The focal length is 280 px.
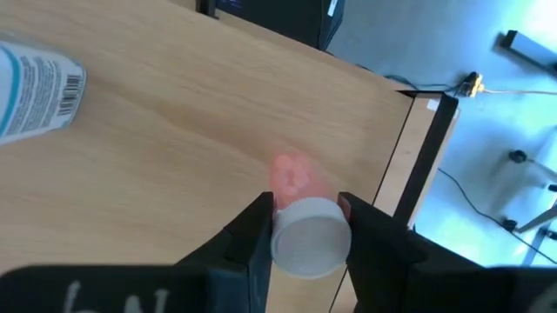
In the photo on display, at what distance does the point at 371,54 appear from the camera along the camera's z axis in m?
1.126

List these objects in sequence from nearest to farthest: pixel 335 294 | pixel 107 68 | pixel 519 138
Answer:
pixel 107 68
pixel 335 294
pixel 519 138

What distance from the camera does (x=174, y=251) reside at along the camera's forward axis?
6.63 inches

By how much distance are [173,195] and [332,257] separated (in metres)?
0.108

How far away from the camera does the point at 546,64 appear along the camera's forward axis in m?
1.295

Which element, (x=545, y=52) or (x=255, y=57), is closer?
(x=255, y=57)

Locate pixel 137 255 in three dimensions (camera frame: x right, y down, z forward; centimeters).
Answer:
(-8.3, 5.9, 16.4)

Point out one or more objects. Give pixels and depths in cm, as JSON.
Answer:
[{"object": "pink bottle", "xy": [299, 216], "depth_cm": 8.1}, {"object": "white bottle", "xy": [36, 78], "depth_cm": 9.8}, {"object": "shelf", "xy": [174, 130], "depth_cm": 15.3}]

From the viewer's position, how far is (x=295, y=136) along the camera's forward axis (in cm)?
16.8

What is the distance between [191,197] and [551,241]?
214.4 cm

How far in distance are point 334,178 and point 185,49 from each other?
0.114 metres

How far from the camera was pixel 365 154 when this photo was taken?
0.180 metres

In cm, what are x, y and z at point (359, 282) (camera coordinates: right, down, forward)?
(2.4, 3.8, 8.3)

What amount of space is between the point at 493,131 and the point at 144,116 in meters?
1.613

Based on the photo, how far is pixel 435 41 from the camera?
1.172 meters

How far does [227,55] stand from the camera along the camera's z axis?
0.150 metres

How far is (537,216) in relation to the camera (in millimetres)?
1515

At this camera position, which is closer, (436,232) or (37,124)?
(37,124)
